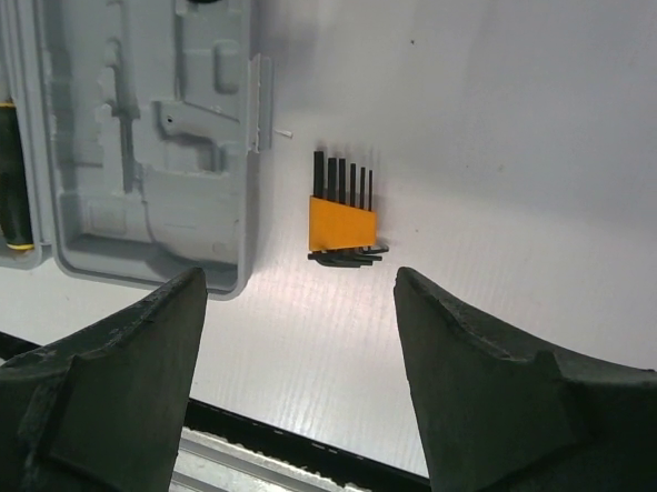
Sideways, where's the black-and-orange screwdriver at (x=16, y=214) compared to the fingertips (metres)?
0.163 m left.

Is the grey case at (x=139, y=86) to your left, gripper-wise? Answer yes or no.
Yes.

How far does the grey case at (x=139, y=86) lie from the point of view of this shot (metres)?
0.220 m.

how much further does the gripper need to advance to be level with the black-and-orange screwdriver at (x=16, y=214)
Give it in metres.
0.080 m.

